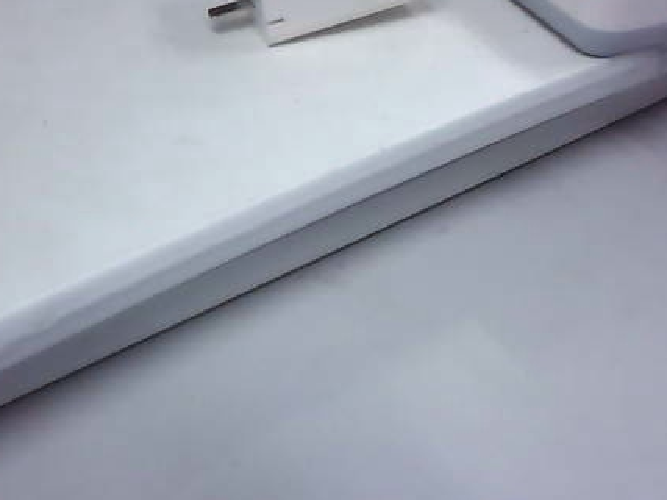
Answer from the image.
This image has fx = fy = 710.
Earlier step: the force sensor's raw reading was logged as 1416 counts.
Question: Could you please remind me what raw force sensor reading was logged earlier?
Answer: 1416 counts

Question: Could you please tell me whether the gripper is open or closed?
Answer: I'm afraid I can't tell, because no gripper fingers are clearly visible in this photo.

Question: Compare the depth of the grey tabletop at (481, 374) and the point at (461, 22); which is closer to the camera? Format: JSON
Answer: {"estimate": "grey tabletop at (481, 374)"}

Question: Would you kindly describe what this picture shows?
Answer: A long, pale raised edge runs diagonally across the picture between a bright white surface and a greyish one, with a small white piece with a metal prong partly visible at the top and a rounded pale object in the upper right corner.

